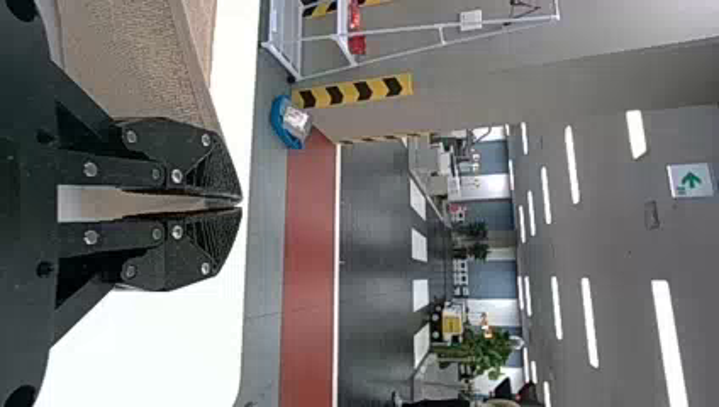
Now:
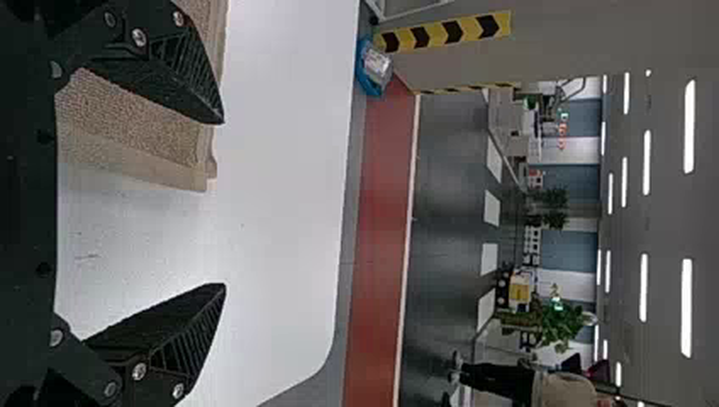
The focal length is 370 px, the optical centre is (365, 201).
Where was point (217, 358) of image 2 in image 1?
out of view
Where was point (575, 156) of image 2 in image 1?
[490, 192]
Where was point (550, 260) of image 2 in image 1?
[477, 290]
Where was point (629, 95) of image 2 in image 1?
[526, 137]
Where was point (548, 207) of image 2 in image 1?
[471, 240]
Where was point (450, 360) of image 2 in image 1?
[389, 401]
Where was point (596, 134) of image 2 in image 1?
[505, 171]
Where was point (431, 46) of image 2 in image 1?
[345, 103]
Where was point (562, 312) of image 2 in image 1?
[491, 340]
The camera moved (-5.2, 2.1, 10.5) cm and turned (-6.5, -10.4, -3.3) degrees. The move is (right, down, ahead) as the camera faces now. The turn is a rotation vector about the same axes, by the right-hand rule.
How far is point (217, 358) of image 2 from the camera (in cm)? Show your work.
In image 1: out of view, so can't triangulate
Estimated depth ≈ 28.5 cm
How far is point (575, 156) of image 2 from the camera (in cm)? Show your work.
In image 1: (490, 192)
Lens distortion: small
With the camera's turn undone = (490, 192) rotated by (6.5, 10.4, 3.3) degrees = (574, 157)
Shift in x = 574 - 575 = -1 px, too small to triangulate
Estimated depth ≈ 1201.7 cm
